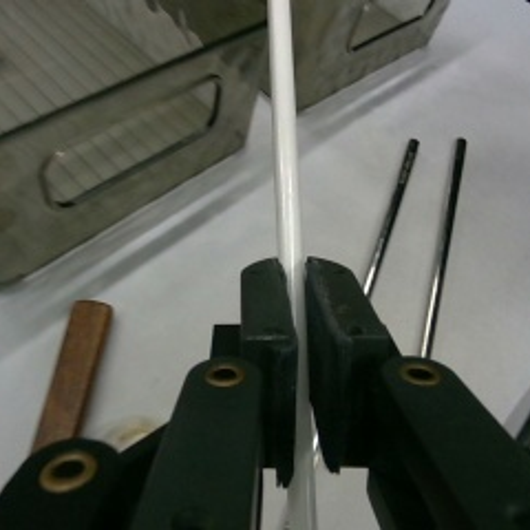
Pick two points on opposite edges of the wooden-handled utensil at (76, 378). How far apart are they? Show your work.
Physical span ≈ 1.5 cm
Edge pixels: (53, 371), (93, 383)
Span in the image = √((93 - 53)² + (383 - 371)²) = 42 px
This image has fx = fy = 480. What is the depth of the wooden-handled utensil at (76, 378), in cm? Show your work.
Depth = focal length · physical span / span in the image = 480 · 1.5 / 42 = 17.1 cm
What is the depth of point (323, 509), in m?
0.173
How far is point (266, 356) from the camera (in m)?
0.067
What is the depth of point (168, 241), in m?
0.222
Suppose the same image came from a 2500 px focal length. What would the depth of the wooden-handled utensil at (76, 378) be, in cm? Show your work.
Depth = focal length · physical span / span in the image = 2500 · 1.5 / 42 = 89.3 cm
